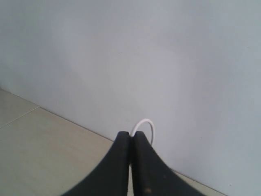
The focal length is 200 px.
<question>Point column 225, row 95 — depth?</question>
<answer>~444 millimeters</answer>
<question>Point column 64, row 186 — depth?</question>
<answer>~608 millimeters</answer>
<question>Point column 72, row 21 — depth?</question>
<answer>~613 millimeters</answer>
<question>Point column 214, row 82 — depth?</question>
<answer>~444 millimeters</answer>
